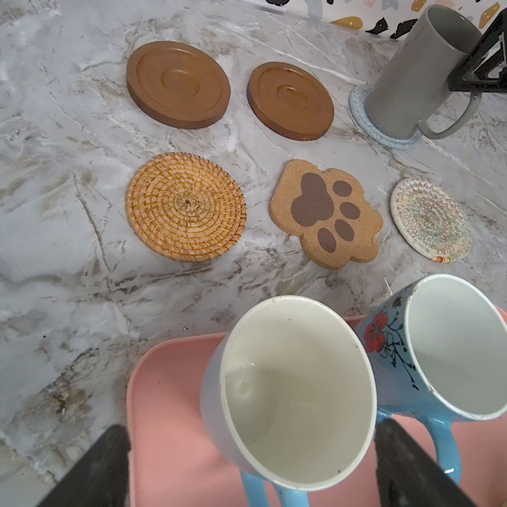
> Suppose I mirror this picture across its vertical axis. Would the grey-blue woven coaster at (359, 119) then appear on the right or left?
Left.
> Which side, right or left, should the arm veer to avoid clipping the flowered light blue mug?
Left.
> Answer true or false: in the wrist camera view, the gripper is to the right of the flowered light blue mug.
False.
